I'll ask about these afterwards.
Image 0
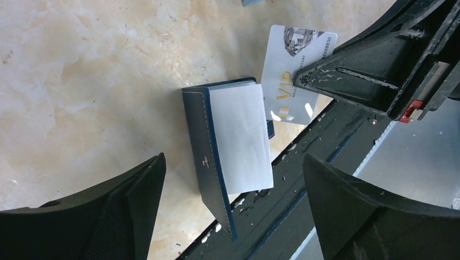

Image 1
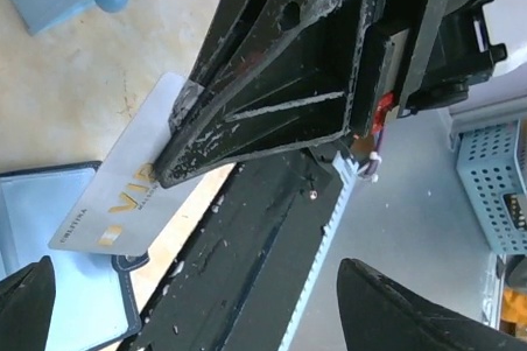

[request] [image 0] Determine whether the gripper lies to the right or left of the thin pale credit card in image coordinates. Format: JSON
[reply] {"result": "left"}
